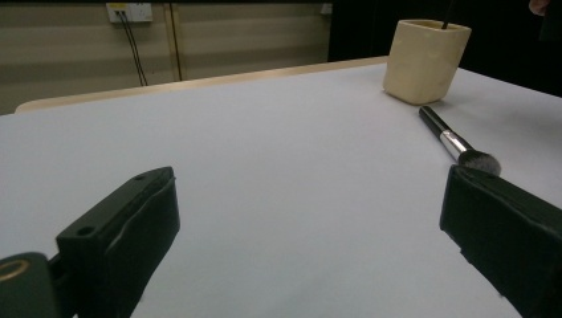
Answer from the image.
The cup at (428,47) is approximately 9.7 centimeters in width.
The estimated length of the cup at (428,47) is 13.8 centimeters.
